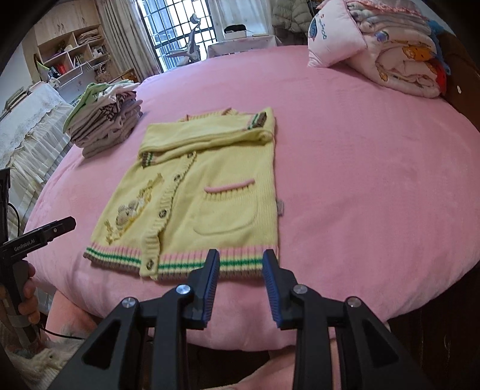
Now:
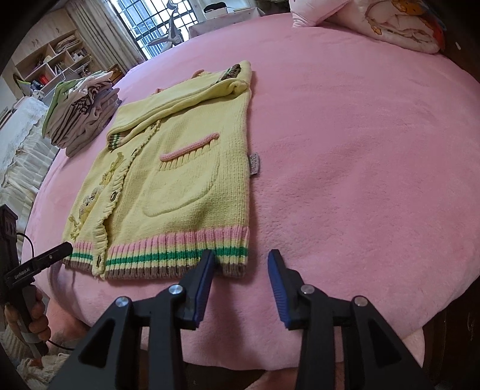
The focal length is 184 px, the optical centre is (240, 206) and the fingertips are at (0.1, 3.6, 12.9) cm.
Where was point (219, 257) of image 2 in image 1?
[259, 265]
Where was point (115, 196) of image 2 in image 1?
[165, 213]
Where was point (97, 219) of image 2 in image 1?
[145, 230]
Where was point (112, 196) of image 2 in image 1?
[160, 213]
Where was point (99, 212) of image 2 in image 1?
[147, 224]
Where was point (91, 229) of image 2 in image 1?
[138, 237]
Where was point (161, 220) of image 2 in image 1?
[215, 239]
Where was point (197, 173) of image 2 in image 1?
[242, 208]
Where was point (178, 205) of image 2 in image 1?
[229, 229]
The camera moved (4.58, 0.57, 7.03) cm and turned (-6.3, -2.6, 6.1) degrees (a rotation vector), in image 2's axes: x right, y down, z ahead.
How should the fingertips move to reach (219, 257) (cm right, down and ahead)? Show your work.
Same point in image 1: (259, 265)
Lens distortion: small
With the camera's turn undone = (259, 265) rotated by (6.3, 2.6, -6.1) degrees = (272, 241)
Disparity in x = 272 - 219 = 53 px
Pixels from centre = 272 - 240 = 32 px
Depth = (focal length × move right - pixels from centre × move ahead) / disparity = (184 × 4.58 - 32 × 7.03) / 53 = (842.72 - 224.96) / 53 = 617.76 / 53 = 11.7 cm
Right of the camera ≈ -1.4 cm
Down from the camera ≈ 3.4 cm
From the fingertips = (right, down, depth) - fingertips = (-1.4, 3.4, 11.7) - (0.1, 3.6, 12.9) = (-1.5, -0.2, -1.2) cm
Would closing now pinch that exact spot? yes
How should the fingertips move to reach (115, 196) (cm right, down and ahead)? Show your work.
Same point in image 1: (165, 213)
Lens distortion: too large to triangulate
Estimated depth ≈ 16.5 cm
Right of the camera ≈ -13.5 cm
Down from the camera ≈ -1.1 cm
From the fingertips = (right, down, depth) - fingertips = (-13.5, -1.1, 16.5) - (0.1, 3.6, 12.9) = (-13.6, -4.7, 3.6) cm
Would closing now pinch that exact spot? no
